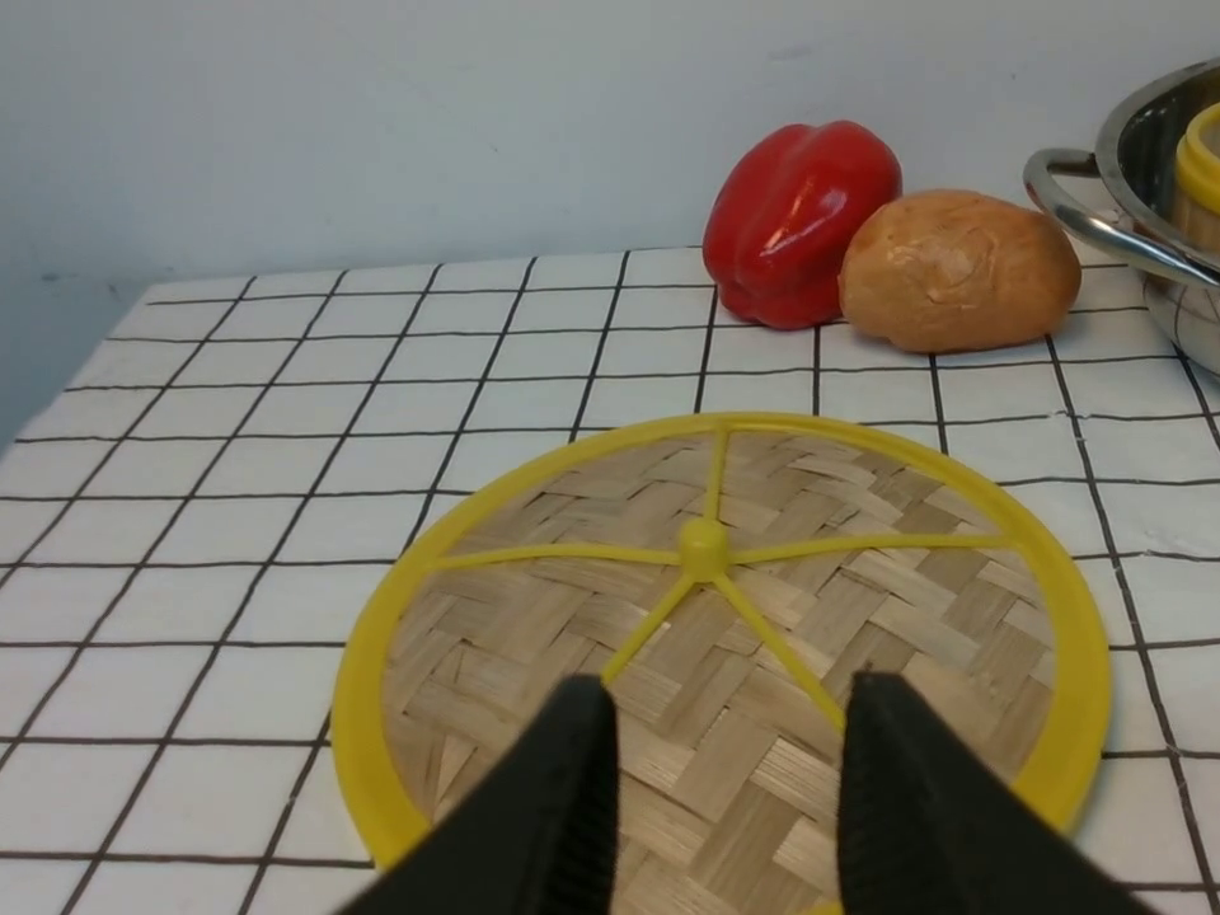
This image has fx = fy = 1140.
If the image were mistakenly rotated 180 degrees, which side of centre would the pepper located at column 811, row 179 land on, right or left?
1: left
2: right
1
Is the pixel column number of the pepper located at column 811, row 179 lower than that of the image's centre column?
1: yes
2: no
2
